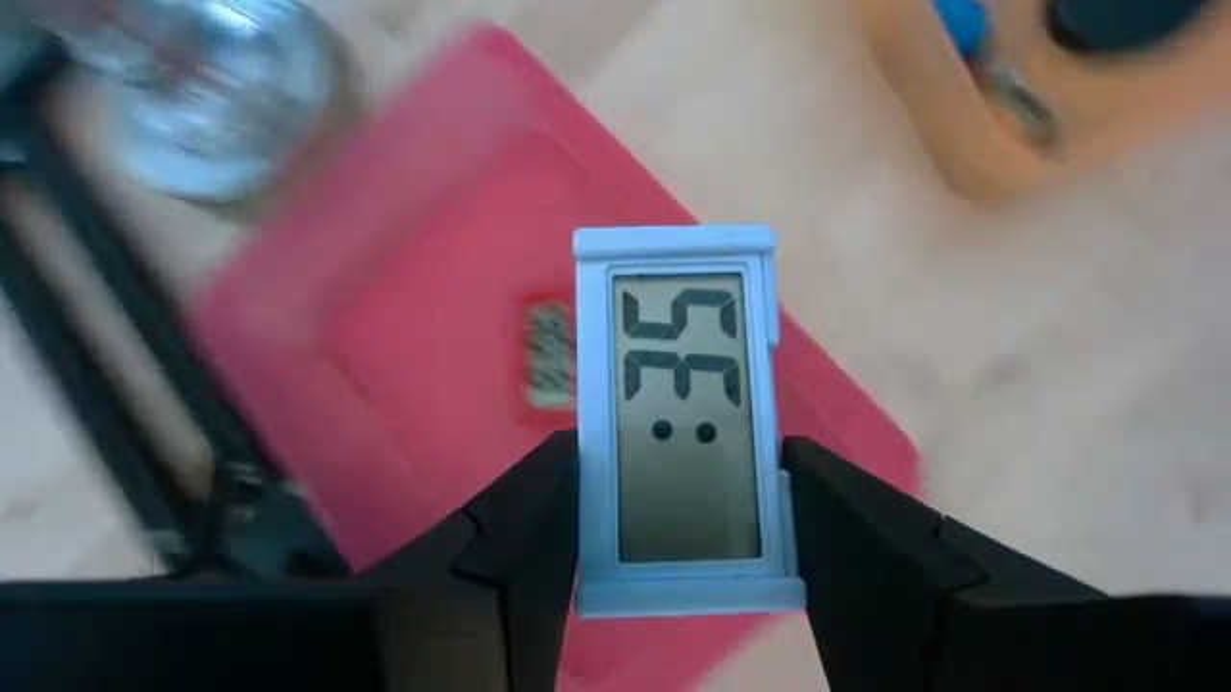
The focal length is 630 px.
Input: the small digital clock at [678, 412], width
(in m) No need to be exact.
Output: 0.03m
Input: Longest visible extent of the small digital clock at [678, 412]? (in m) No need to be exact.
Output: 0.06m
